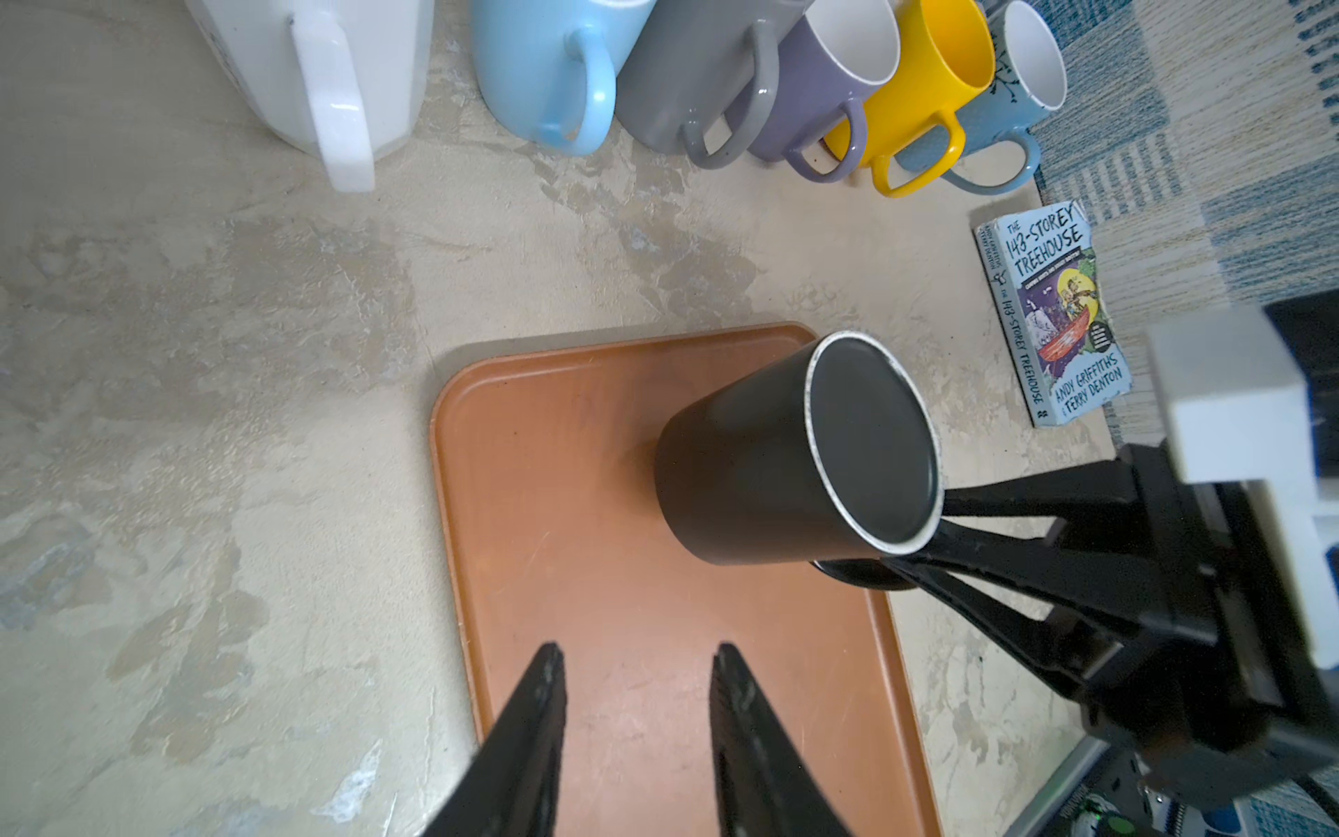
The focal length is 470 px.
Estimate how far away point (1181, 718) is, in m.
0.141
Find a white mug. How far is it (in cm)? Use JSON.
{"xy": [323, 62], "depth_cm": 14.4}
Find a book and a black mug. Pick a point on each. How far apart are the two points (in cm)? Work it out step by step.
Book: at (1039, 257), depth ≈ 46.9 cm
Black mug: at (797, 463), depth ≈ 16.3 cm
Gap in the image plane ≈ 37.9 cm
Depth gap = 46.9 - 16.3 = 30.6 cm
Straight-line distance = √(gap in the image plane² + depth gap²) = √(37.9² + 30.6²) = 48.7 cm
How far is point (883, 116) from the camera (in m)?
0.344
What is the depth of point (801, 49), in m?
0.278
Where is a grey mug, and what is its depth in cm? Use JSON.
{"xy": [704, 47], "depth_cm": 24.3}
